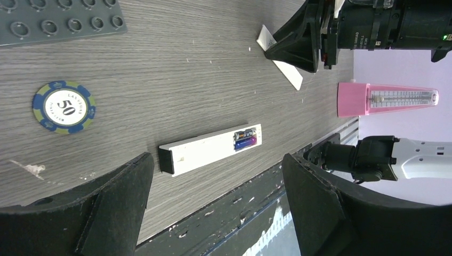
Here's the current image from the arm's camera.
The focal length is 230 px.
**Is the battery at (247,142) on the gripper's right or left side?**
My answer: right.

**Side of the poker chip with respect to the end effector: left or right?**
Should be left.

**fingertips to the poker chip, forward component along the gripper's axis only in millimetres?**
It's 45 mm.

